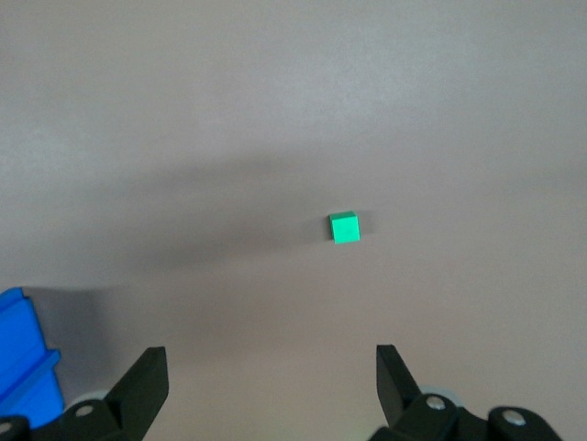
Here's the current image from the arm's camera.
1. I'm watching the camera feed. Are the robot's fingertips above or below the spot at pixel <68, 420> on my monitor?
above
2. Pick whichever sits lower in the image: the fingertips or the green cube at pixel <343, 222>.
the fingertips
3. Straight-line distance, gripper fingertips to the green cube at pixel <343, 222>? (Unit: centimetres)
~34.7 centimetres
